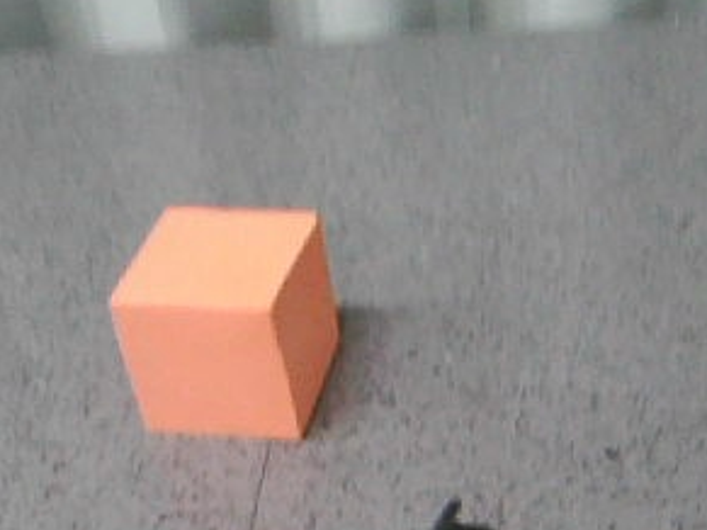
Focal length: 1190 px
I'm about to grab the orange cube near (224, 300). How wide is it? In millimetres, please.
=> About 85 mm.
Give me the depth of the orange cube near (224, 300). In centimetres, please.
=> About 40.7 cm.
